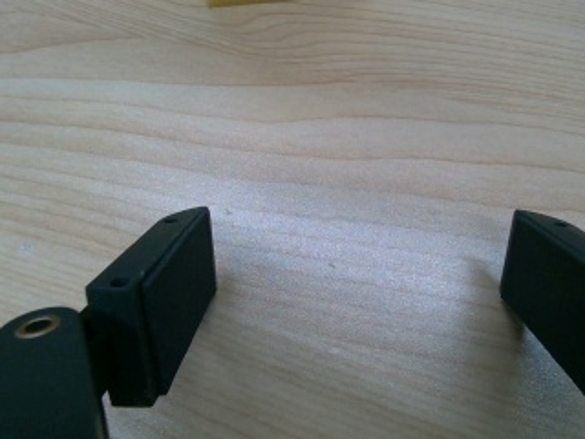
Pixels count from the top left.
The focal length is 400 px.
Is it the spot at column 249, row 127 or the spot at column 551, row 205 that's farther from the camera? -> The spot at column 249, row 127
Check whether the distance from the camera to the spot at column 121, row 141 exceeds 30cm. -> No
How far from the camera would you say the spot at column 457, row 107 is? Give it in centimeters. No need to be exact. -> 13cm
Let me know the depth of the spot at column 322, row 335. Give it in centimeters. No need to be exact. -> 10cm
